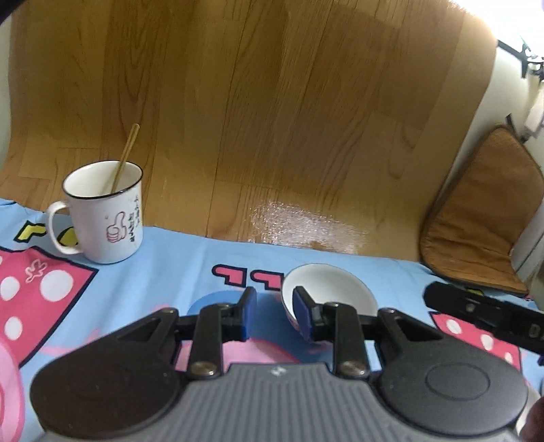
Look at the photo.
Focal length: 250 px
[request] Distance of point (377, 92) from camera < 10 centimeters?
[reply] No
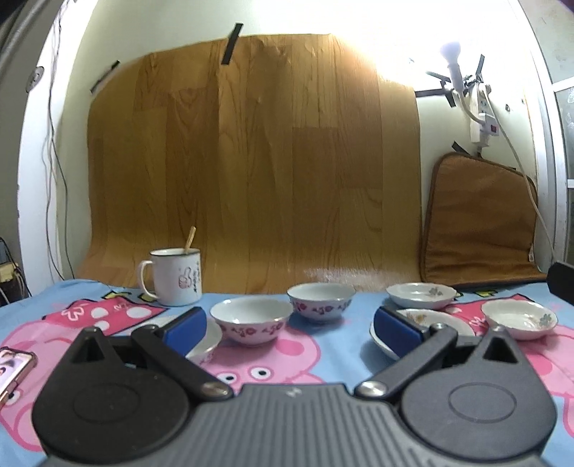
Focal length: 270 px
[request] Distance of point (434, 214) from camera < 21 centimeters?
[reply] No
